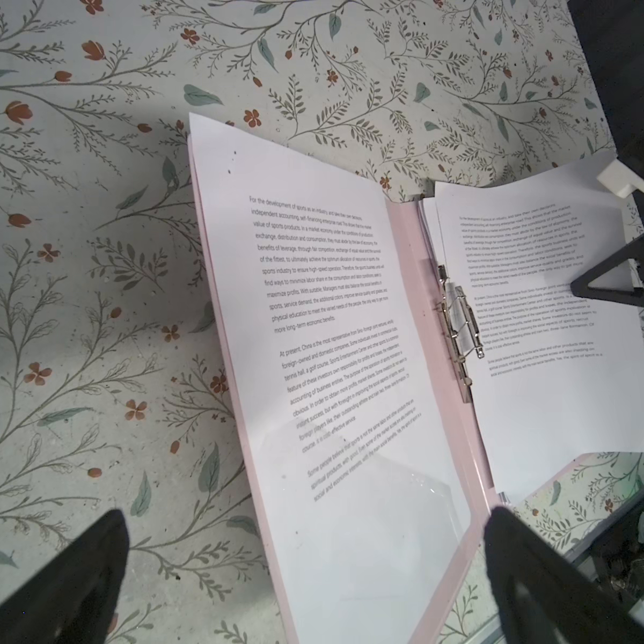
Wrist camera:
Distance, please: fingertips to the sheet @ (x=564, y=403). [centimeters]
about 44.2 cm
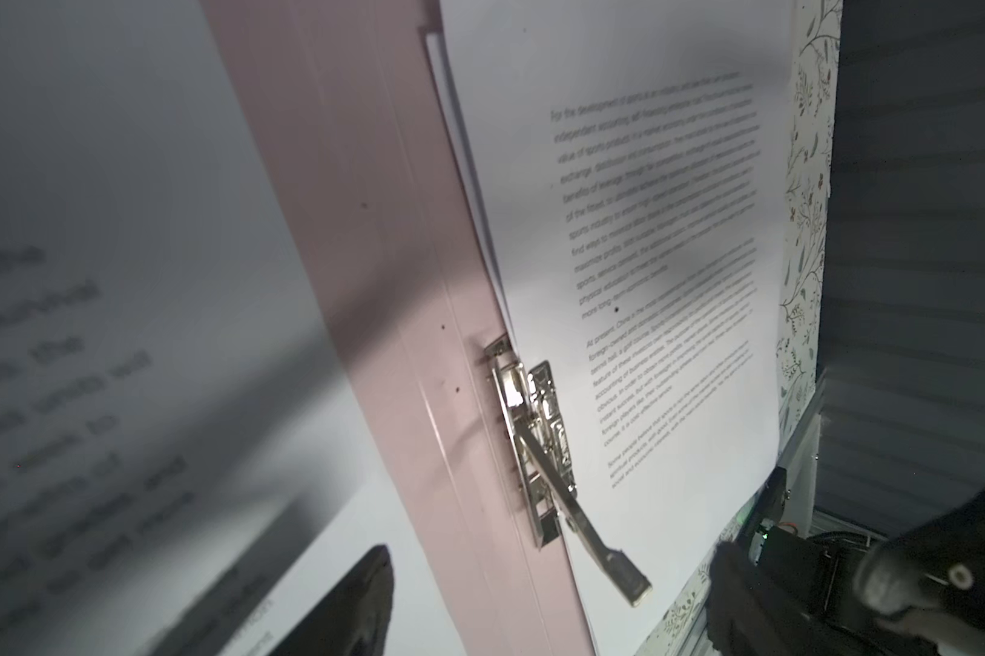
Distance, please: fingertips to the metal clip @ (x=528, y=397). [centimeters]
about 6.7 cm
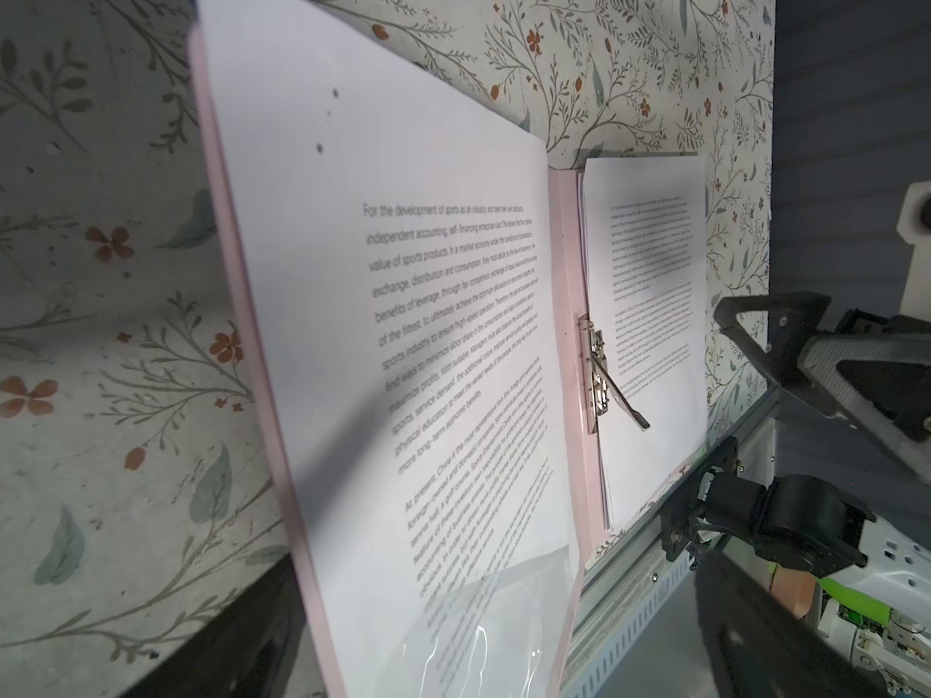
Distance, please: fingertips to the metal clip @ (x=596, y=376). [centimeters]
about 25.4 cm
